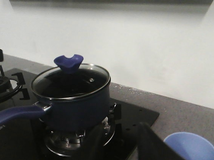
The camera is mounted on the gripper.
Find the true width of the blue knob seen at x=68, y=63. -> Somewhere near 4.9cm.
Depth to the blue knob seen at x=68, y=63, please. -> It's roughly 39.4cm from the lens.
